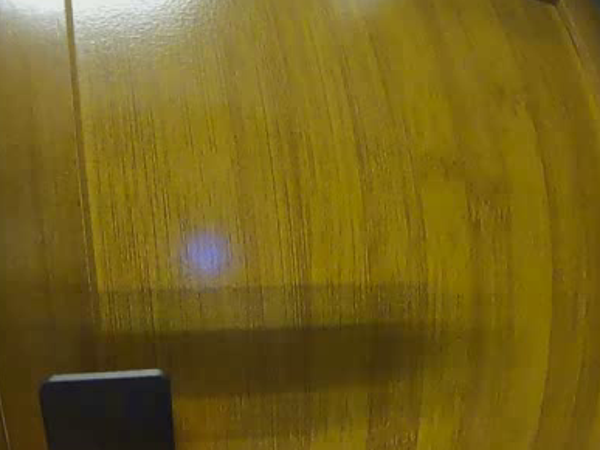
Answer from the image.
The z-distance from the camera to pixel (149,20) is 7 inches.
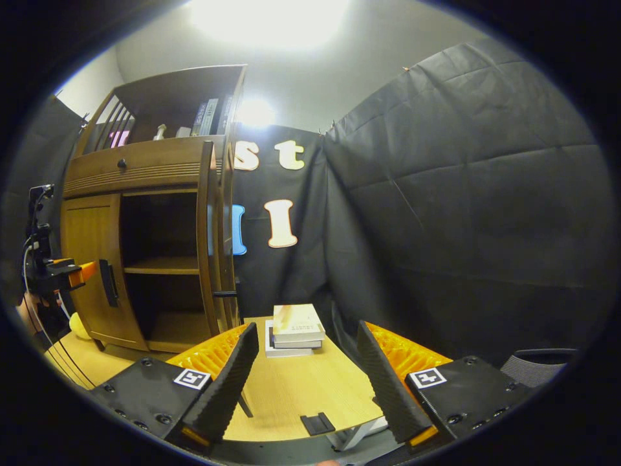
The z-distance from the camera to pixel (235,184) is 47 inches.
